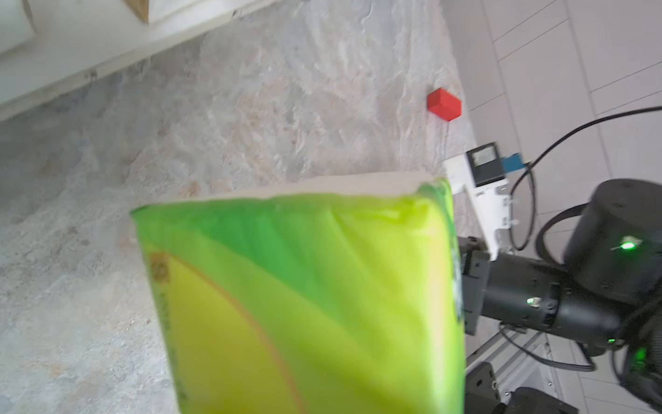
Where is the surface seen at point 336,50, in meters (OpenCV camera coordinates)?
(0.007, -0.201, 0.440)

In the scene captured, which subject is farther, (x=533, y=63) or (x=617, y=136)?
(x=533, y=63)

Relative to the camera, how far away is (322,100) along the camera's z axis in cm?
41.3

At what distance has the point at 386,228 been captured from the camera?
5.2 cm

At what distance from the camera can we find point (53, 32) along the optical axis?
215mm

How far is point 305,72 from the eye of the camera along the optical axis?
40.6 centimetres

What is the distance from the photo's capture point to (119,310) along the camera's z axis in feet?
0.857

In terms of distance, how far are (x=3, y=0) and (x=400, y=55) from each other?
465 mm

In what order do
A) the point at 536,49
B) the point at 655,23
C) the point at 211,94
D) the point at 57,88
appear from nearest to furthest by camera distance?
the point at 57,88 < the point at 211,94 < the point at 655,23 < the point at 536,49

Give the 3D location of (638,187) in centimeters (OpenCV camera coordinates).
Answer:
(21.7, -1.3, 22.0)

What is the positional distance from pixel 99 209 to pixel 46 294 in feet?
0.231

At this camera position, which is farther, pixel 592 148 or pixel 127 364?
pixel 592 148

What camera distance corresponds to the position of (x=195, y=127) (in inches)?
12.66

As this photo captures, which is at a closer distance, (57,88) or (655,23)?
(57,88)

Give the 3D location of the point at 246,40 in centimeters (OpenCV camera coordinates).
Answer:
(-9.8, -18.0, 36.9)

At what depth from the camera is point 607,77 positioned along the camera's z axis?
0.507m

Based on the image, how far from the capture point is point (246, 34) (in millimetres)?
370

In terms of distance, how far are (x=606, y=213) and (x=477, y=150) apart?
100 millimetres

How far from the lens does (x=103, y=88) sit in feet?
0.935

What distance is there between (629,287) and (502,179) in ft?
0.361

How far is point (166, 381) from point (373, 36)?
1.613 ft

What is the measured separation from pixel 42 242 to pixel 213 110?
181 millimetres

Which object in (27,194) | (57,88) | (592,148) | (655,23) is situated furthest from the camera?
(592,148)
